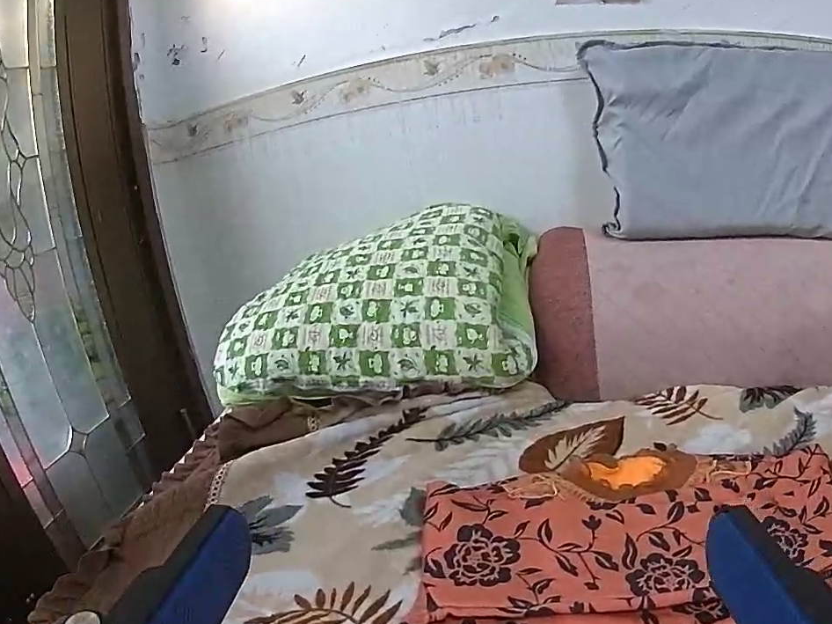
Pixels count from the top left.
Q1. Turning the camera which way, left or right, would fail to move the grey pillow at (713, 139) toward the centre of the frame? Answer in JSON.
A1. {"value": "left"}

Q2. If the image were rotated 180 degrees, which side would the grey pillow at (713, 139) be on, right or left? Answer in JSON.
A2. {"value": "left"}

